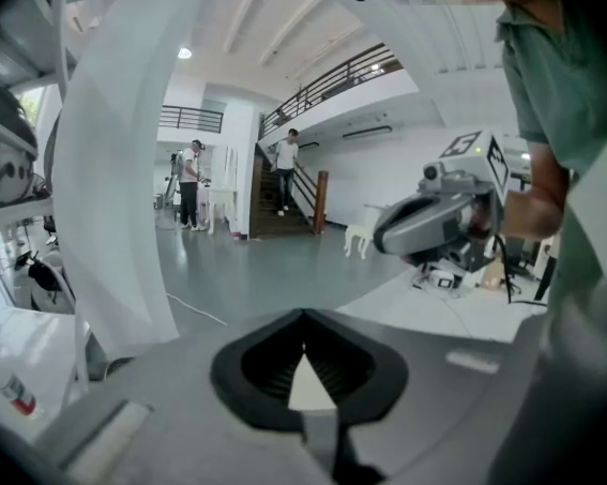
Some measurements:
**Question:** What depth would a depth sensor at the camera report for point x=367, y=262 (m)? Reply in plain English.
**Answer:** Estimated at 2.12 m.

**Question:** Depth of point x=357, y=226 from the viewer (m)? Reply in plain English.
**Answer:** The camera is 2.27 m from point x=357, y=226.

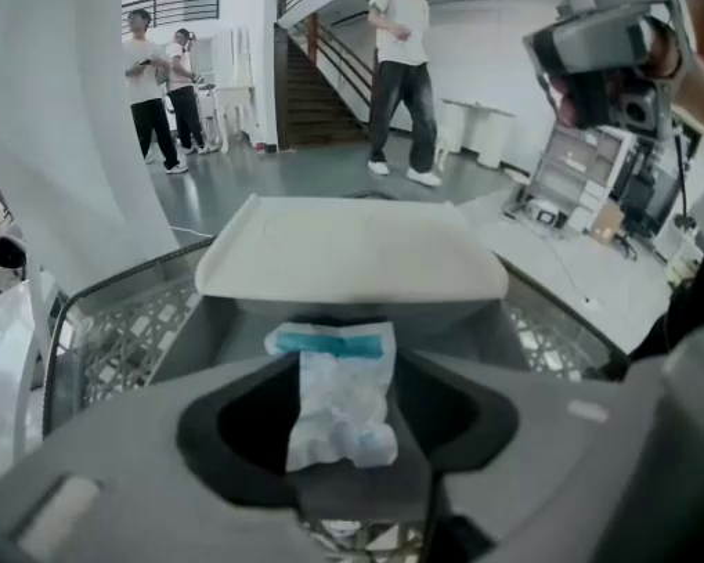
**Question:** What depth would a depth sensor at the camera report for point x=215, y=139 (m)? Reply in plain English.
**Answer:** Estimated at 2.36 m.

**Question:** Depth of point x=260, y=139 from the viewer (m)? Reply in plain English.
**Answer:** The camera is 1.84 m from point x=260, y=139.

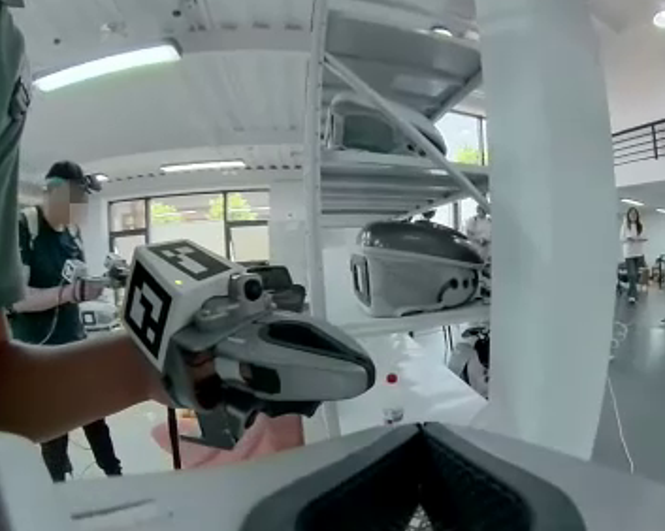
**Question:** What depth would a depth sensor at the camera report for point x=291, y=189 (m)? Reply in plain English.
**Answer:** Estimated at 5.76 m.

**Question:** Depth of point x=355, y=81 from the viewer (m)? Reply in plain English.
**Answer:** The camera is 0.67 m from point x=355, y=81.

